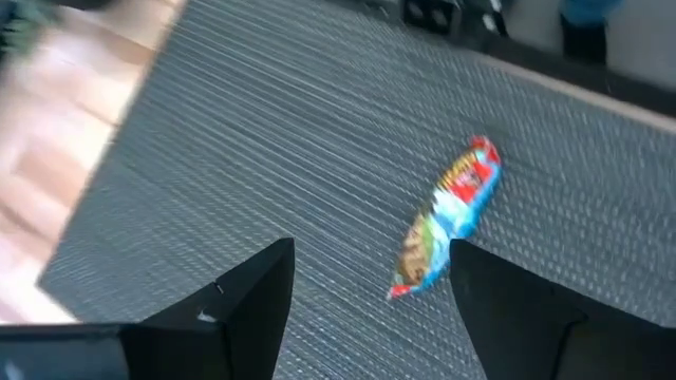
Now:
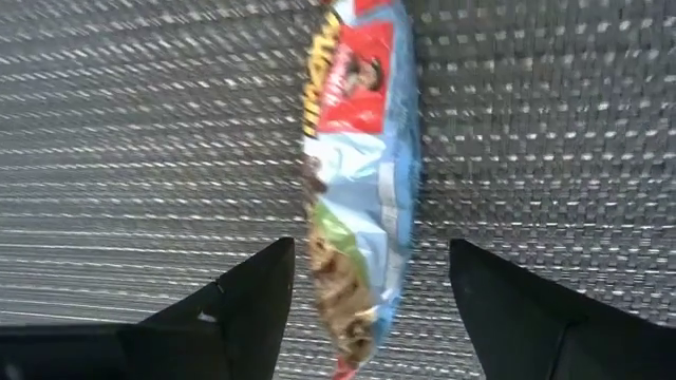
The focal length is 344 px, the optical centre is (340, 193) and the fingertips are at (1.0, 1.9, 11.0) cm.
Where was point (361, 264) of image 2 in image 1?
[430, 250]
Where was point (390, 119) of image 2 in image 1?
[474, 201]
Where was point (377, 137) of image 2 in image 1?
[466, 204]
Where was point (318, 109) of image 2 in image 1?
[450, 186]
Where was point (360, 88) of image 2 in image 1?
[471, 184]
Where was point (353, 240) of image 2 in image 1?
[432, 240]
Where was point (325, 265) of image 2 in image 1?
[412, 246]
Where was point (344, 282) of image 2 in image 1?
[418, 255]
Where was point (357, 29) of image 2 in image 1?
[482, 165]
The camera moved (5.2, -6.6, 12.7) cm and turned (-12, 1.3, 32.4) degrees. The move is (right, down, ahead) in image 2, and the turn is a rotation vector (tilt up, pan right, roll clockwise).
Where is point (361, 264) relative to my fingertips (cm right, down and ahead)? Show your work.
Same point in image 1: (430, 250)
Lens distortion: small
With the camera's turn undone = (430, 250) rotated by (12, -1.3, -32.4) degrees = (419, 126)
Shift in y = 126 - 264 = -138 px
Pixels from centre = 126 - 193 = -67 px
Depth = (focal length × move down - pixels from centre × move ahead) / shift = (344 × (-6.6) - (-67) × 12.7) / (-138) = (-2270.4 - (-850.9)) / (-138) = -1419.5 / (-138) = 10.3 cm
Right of the camera = (x - centre x) × depth / focal length = (361 - 340) × 10.3 / 344 = 0.6 cm
Down from the camera = (y - centre y) × depth / focal length = (264 - 193) × 10.3 / 344 = 2.1 cm
Offset = (right, down, depth) - fingertips = (0.6, 2.1, 10.3) - (1.0, 1.9, 11.0) = (-0.4, 0.2, -0.7) cm
Between the fingers? yes
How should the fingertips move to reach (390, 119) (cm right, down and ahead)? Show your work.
Same point in image 1: (474, 201)
Lens distortion: small
With the camera's turn undone = (474, 201) rotated by (12, -1.3, -32.4) degrees = (433, 58)
Shift in y = 58 - 119 = -61 px
Pixels from centre = 58 - 193 = -135 px
Depth = (focal length × move down - pixels from centre × move ahead) / shift = (344 × (-6.6) - (-135) × 12.7) / (-61) = (-2270.4 - (-1714.5)) / (-61) = -555.9 / (-61) = 9.1 cm
Right of the camera = (x - centre x) × depth / focal length = (390 - 340) × 9.1 / 344 = 1.3 cm
Down from the camera = (y - centre y) × depth / focal length = (119 - 193) × 9.1 / 344 = -2.0 cm
Offset = (right, down, depth) - fingertips = (1.3, -2.0, 9.1) - (1.0, 1.9, 11.0) = (0.3, -3.9, -1.9) cm
Between the fingers? no
